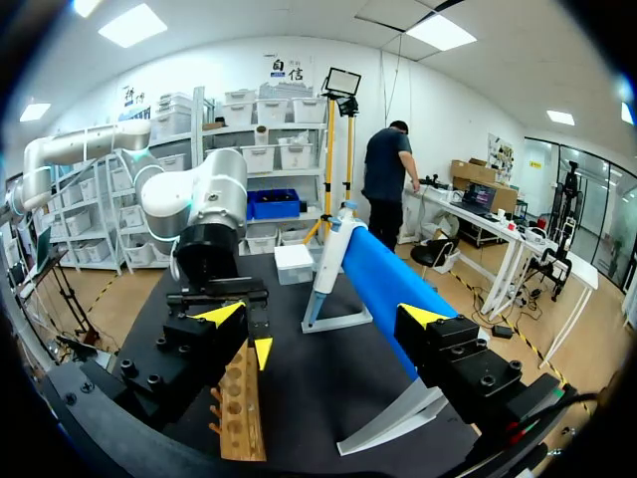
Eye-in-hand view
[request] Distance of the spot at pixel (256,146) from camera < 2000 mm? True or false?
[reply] true
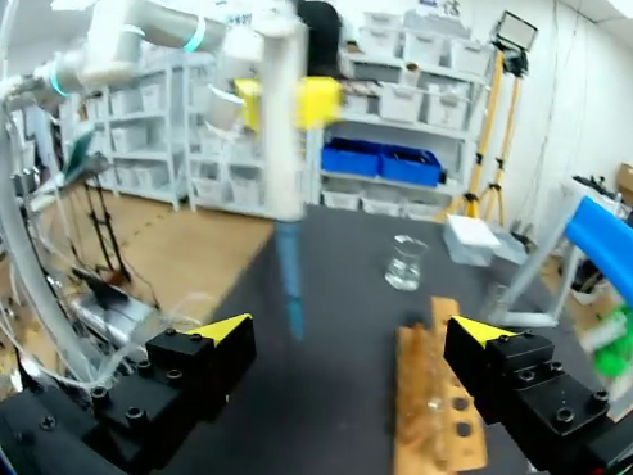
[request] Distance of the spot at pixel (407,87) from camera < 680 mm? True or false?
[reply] false
